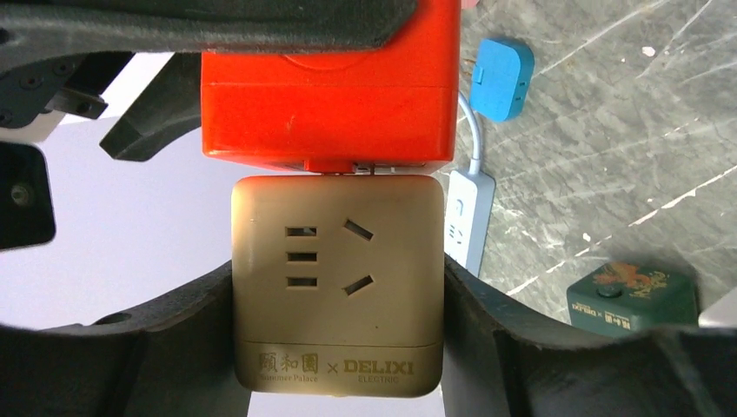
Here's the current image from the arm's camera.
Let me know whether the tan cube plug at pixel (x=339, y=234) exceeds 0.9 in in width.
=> yes
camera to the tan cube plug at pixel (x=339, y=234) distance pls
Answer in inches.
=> 3.7 in
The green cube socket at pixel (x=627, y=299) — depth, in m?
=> 0.233 m
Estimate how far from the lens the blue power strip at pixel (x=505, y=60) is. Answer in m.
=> 0.313 m
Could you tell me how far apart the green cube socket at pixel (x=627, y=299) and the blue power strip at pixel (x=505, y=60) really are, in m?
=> 0.204 m
